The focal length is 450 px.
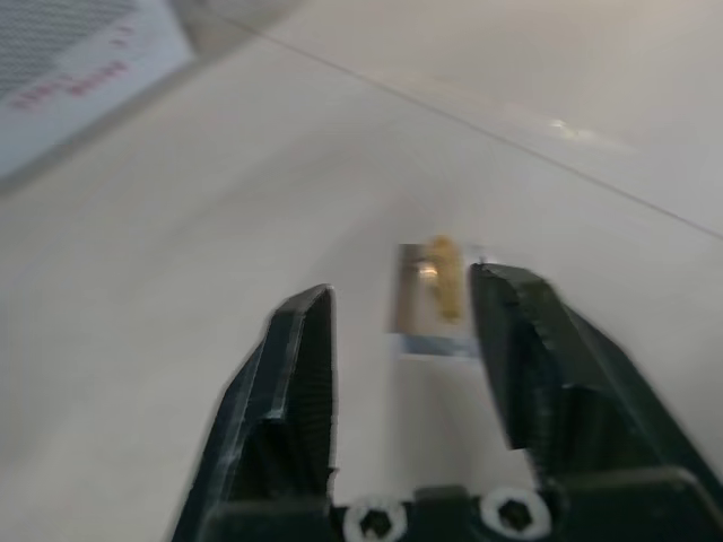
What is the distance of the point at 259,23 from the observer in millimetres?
269

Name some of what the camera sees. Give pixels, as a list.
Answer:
- small pale block (423, 317)
- gold coin (441, 277)

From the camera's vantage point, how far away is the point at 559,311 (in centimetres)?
7.0

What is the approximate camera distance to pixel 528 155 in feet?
0.592

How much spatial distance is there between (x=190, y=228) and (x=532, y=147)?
144 millimetres

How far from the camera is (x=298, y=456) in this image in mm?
66

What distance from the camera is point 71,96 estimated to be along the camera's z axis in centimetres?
20.8

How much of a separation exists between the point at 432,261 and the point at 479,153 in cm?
6.4

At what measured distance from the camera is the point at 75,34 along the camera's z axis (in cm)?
19.6

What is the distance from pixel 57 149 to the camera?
0.217m

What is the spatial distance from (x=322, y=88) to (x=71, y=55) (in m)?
0.115

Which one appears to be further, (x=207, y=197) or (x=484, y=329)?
(x=207, y=197)

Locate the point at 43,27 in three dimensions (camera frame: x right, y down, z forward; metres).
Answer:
(-0.135, -0.105, 0.189)

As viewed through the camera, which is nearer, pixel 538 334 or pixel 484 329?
pixel 538 334

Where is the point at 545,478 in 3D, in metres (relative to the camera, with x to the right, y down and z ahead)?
(0.028, 0.031, 0.066)

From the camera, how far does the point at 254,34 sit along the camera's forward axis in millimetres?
262

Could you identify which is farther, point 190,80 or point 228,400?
point 190,80

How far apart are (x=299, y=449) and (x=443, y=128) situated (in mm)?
165
